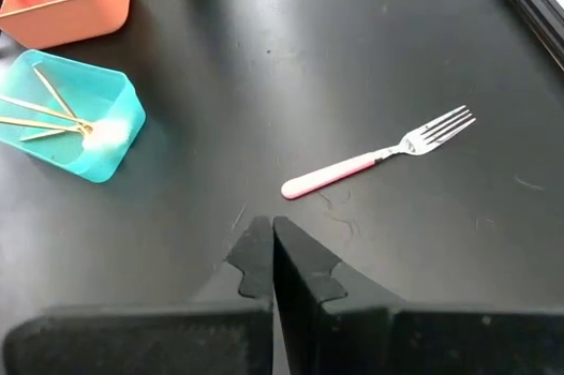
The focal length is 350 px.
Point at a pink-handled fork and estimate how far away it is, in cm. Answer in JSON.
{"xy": [376, 159], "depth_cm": 35.6}
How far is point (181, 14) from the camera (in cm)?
52.0
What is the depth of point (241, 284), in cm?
6.6
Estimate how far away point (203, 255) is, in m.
0.360
